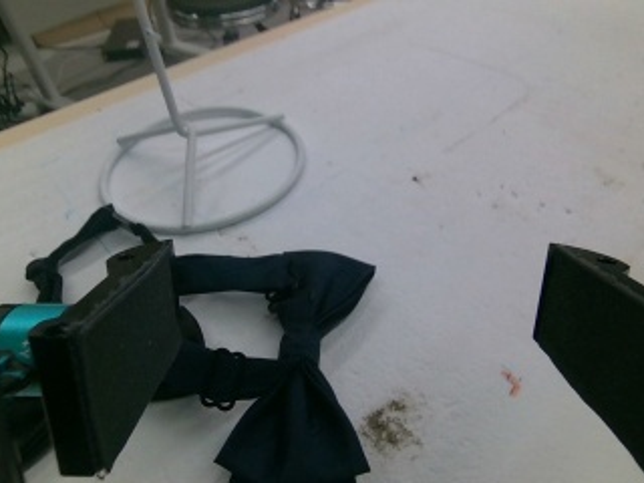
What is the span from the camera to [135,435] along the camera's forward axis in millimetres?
172

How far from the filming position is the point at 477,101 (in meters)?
0.341

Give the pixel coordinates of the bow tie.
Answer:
(290, 431)

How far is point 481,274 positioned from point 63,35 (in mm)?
2538

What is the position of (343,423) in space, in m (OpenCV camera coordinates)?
(0.007, 0.065, 0.155)

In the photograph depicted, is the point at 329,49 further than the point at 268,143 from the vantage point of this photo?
Yes

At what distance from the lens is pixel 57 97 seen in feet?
5.413

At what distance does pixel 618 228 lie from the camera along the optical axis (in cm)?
24.1

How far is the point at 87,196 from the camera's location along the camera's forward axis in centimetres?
27.9

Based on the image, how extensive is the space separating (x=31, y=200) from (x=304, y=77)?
234 millimetres

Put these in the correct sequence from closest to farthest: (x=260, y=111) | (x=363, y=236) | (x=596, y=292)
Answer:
(x=596, y=292) → (x=363, y=236) → (x=260, y=111)

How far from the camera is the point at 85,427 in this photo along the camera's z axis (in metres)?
0.062

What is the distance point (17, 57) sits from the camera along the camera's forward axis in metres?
2.014

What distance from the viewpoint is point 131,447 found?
16.9 cm

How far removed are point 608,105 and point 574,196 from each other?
0.122 metres

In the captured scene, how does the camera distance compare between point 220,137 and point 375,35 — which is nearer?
point 220,137

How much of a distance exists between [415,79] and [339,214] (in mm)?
181

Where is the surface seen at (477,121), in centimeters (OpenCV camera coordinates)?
(11.4, -8.8, 32.2)
